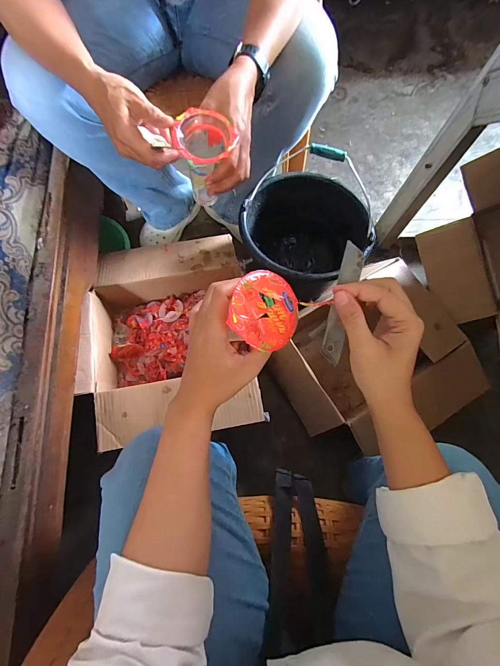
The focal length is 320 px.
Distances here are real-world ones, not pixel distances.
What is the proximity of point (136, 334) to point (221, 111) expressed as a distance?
0.519 metres

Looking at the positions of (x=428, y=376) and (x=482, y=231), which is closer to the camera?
(x=428, y=376)

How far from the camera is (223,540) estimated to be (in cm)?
31.9

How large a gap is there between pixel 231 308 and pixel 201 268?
1.572 feet

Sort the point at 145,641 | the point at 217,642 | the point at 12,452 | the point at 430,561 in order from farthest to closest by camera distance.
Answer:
the point at 12,452 > the point at 217,642 > the point at 430,561 > the point at 145,641

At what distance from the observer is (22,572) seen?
0.416 meters

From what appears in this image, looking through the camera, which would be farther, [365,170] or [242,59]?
[365,170]

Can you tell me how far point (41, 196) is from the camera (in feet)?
1.904

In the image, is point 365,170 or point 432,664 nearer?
point 432,664

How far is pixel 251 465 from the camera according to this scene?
0.706 meters

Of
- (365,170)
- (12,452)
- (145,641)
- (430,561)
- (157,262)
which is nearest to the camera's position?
(145,641)

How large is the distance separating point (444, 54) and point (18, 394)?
1.676 metres

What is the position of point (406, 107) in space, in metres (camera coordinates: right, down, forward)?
(0.538, -0.773, 1.079)

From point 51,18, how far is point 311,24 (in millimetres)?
371

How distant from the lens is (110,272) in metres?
0.715

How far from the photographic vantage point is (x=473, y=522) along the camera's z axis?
246 mm

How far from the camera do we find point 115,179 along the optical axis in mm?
655

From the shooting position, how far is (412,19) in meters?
1.213

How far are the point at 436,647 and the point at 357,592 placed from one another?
0.350 ft

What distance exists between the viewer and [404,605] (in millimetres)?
278

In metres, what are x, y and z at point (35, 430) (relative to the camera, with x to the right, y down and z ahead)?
(-0.318, 0.145, 0.466)

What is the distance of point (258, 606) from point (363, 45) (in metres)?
1.693

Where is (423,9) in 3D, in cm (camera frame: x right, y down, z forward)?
(66.8, -124.8, 121.4)
